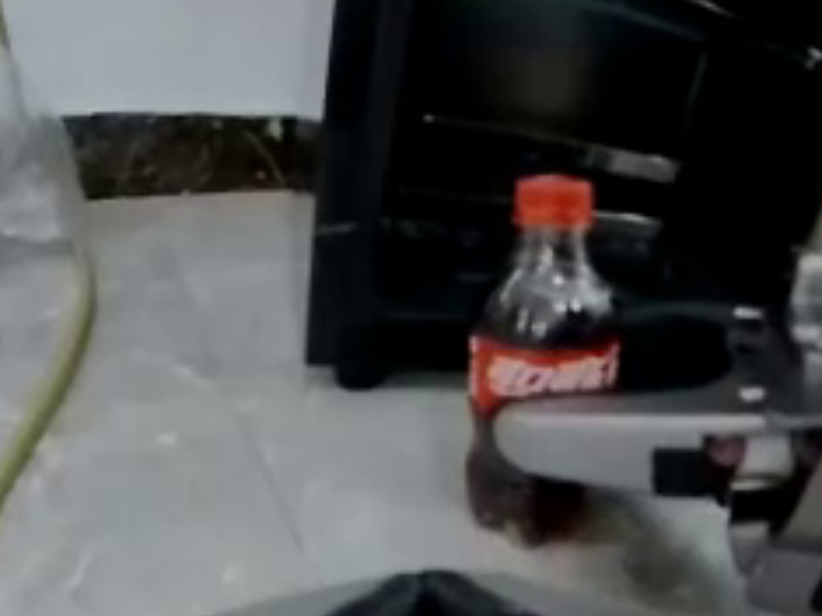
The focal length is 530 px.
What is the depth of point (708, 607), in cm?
20.7
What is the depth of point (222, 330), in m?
0.365
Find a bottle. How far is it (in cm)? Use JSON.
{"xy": [547, 337], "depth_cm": 19.0}
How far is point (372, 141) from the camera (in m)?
0.243
